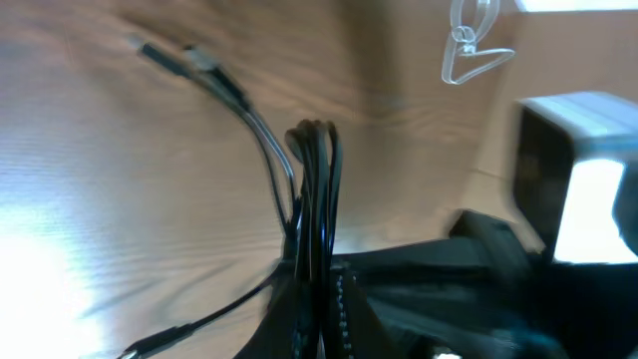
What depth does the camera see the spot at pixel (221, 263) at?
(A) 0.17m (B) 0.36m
B
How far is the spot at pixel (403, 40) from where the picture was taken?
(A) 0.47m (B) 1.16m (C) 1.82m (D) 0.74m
A
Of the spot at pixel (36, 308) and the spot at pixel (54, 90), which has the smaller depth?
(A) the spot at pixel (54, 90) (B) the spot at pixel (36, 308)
A
